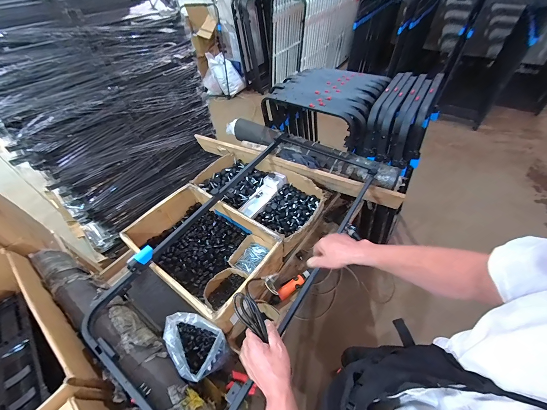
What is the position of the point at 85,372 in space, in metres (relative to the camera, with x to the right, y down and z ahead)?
(-0.463, 0.412, 0.584)

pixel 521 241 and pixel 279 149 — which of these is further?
pixel 279 149

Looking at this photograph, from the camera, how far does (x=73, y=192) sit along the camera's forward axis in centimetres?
135.3

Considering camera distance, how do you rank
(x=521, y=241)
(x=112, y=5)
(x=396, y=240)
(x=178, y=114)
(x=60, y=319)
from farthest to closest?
1. (x=396, y=240)
2. (x=178, y=114)
3. (x=112, y=5)
4. (x=60, y=319)
5. (x=521, y=241)

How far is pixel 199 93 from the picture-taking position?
158.2 cm

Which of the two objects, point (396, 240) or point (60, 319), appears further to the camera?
point (396, 240)

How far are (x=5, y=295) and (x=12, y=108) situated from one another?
2.564 feet

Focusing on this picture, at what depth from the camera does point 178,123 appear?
1.586 metres

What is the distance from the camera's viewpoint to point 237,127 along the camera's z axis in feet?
4.533

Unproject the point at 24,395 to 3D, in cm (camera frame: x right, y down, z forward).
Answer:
(-65.9, 50.4, 62.7)

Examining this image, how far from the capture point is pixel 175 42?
1356mm

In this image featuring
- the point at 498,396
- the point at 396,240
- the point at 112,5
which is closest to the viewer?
the point at 498,396

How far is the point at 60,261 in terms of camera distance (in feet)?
2.698

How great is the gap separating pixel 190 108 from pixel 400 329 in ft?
5.433

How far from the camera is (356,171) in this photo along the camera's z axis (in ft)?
3.517

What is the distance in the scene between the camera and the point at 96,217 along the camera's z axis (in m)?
1.490

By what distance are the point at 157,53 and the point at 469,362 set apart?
1.708m

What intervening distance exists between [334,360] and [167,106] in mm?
1833

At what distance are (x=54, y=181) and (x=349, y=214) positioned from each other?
150.2 centimetres

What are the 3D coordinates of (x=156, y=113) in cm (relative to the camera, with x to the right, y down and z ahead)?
(-71.7, -56.2, 145.2)

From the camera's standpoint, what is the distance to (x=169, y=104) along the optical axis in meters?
1.481

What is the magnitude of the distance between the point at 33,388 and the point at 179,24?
5.407 ft

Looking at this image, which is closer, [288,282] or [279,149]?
[288,282]
